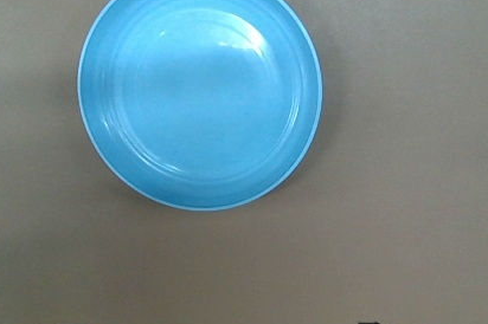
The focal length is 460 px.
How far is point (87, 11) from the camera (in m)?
0.377
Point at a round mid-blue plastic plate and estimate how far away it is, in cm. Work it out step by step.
Position in the image: (199, 82)
Endpoints: (78, 88), (321, 88)
Size in pixels = 321 - 78 = 243 px
True size ~ 19.6 cm
Depth = focal length * true size / size in pixels = 460 * 19.6 / 243 = 37.1 cm
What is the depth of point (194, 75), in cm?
38.2
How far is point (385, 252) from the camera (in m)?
0.427
